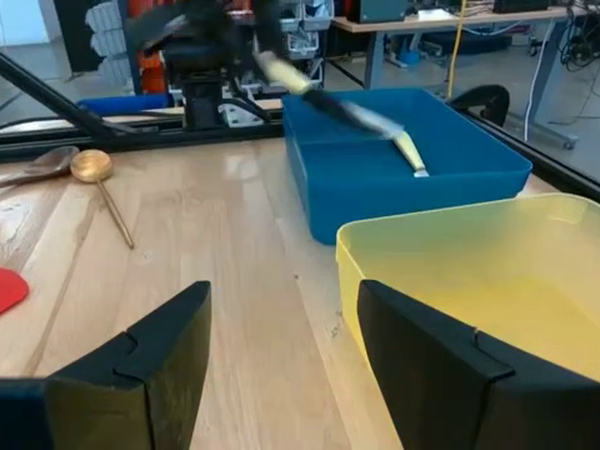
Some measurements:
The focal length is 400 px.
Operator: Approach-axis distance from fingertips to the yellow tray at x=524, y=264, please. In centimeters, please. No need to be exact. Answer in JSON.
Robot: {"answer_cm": 18}
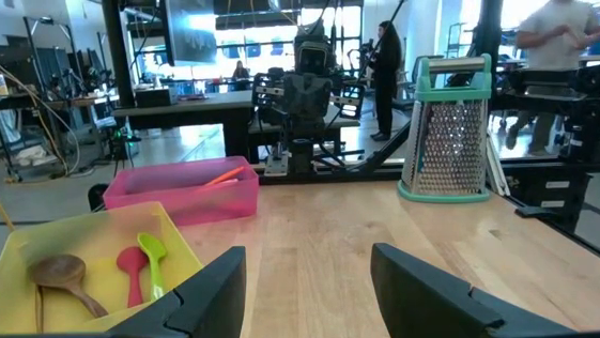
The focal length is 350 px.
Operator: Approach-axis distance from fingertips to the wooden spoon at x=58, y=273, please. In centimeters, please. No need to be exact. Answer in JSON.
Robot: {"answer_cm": 27}
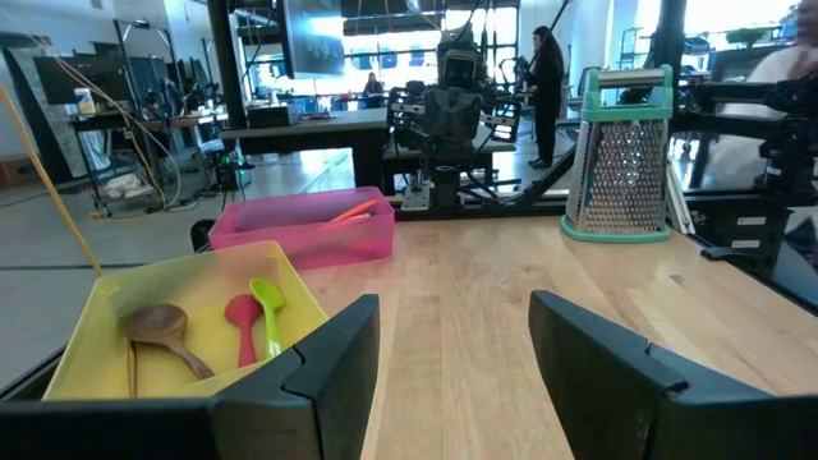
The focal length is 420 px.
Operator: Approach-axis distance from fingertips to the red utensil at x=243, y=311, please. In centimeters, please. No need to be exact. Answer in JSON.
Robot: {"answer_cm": 32}
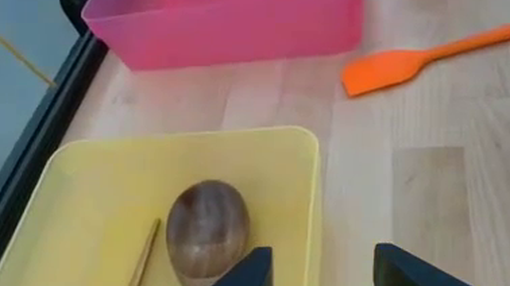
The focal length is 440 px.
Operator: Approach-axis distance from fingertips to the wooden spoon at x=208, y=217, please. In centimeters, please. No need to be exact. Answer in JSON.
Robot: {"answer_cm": 15}
